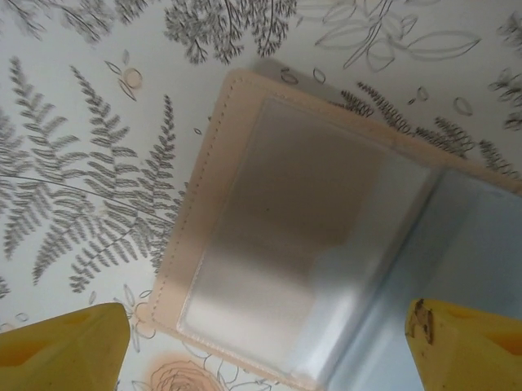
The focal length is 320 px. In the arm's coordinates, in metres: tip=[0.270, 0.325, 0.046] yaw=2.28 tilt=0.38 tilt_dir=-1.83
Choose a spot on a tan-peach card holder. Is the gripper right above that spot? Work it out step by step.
Tan-peach card holder: pixel (245, 244)
Where the gripper would land: (280, 285)
Error right in the picture ≈ -0.012 m
Error up in the picture ≈ 0.015 m
Picture right, in the arm's axes = (cos(yaw), sin(yaw)) = (cos(2.28), sin(2.28)) = (-0.651, 0.759)
Picture up, in the arm's axes = (-sin(yaw), cos(yaw)) = (-0.759, -0.651)
Move = error right * picture right + error up * picture up = -0.012 * (-0.651, 0.759) + 0.015 * (-0.759, -0.651) = (-0.004, -0.019) m
Target = tip + move = (0.270, 0.325) + (-0.004, -0.019) = (0.266, 0.306) m
Length of the move = sqrt((-0.004)^2 + (-0.019)^2) = 0.019 m
Lined up (within 0.02 m)? 0.019 < 0.02, so yes
